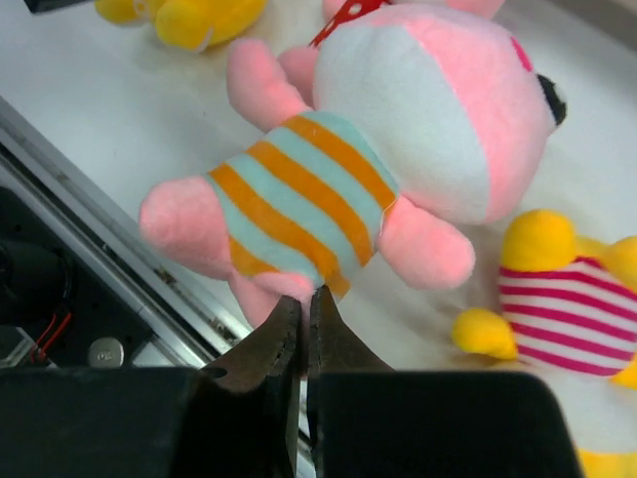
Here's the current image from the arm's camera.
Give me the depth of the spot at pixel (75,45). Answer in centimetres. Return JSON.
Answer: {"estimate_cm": 36.7}
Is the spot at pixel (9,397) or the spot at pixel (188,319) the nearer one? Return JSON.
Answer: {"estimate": "spot at pixel (9,397)"}
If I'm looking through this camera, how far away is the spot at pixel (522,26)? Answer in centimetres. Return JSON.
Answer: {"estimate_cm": 32.2}
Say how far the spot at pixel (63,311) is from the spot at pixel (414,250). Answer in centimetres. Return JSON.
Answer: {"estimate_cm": 29.4}
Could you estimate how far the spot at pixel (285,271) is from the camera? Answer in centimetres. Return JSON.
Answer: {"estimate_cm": 14.1}
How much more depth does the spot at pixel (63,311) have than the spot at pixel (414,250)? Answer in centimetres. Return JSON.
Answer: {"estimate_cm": 16.2}
